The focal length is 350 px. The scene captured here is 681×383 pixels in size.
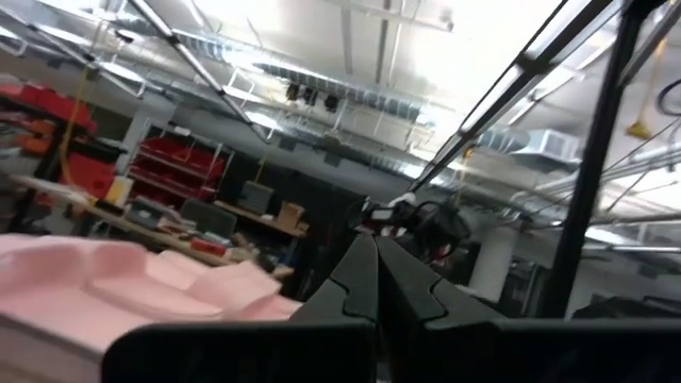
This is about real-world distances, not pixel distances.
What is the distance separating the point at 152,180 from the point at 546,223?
18.240 feet

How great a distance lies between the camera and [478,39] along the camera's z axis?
281.9 cm

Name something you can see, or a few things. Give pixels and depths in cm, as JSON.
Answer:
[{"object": "slides", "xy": [108, 293], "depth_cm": 34.2}]

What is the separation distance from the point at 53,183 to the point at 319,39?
2.638 m

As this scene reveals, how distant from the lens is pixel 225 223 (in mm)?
2955

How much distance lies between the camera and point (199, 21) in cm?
389.6

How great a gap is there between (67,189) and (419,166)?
4030 mm

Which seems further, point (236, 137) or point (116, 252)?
point (236, 137)

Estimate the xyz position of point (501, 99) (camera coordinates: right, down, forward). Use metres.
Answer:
(1.063, -0.637, 2.294)

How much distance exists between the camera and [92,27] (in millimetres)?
4595

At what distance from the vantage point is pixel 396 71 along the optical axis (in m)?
3.631

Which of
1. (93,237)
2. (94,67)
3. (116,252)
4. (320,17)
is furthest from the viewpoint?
(94,67)

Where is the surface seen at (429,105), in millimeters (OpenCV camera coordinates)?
(973, -998, 3870)

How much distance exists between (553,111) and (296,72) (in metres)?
2.786

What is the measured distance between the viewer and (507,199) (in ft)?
16.129

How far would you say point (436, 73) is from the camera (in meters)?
3.441

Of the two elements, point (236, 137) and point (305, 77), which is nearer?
point (305, 77)

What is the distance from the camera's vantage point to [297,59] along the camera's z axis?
13.141ft
